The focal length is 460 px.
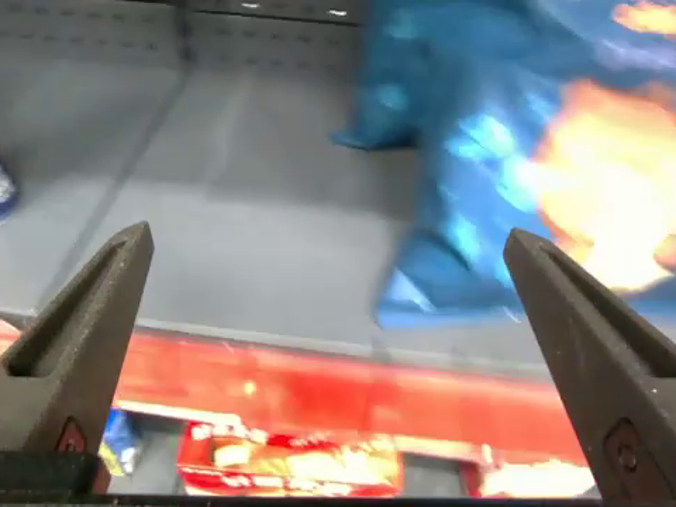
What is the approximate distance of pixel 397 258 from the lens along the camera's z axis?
0.963 feet

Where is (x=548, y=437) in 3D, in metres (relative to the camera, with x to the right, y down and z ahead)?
(0.104, 0.091, 0.239)

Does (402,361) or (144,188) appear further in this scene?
(144,188)

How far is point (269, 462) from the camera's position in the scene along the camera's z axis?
19.08 inches

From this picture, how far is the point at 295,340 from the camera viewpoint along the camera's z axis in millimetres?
245

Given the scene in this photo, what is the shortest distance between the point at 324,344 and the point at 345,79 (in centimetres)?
29.0

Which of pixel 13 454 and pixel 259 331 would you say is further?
pixel 259 331

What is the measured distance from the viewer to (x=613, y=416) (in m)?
0.085

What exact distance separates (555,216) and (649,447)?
0.185 m

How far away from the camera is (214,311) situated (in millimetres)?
251

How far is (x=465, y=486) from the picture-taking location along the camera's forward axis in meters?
0.581

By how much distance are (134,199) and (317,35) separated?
0.742ft

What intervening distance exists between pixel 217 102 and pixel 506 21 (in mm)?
256

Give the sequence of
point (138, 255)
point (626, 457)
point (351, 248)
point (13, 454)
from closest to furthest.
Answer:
point (13, 454) → point (626, 457) → point (138, 255) → point (351, 248)

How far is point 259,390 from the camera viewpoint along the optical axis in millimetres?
239

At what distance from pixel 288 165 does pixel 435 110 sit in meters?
0.134

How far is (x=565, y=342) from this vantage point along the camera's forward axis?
100mm

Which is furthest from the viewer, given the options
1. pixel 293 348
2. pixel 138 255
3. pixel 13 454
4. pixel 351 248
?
pixel 351 248

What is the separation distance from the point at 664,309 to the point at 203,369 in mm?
260

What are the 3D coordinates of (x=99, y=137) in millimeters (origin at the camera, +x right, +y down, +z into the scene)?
(-188, -92, 351)

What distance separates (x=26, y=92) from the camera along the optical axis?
0.386 metres

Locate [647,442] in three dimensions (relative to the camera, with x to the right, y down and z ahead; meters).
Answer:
(0.048, 0.030, 0.077)

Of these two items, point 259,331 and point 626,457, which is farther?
point 259,331
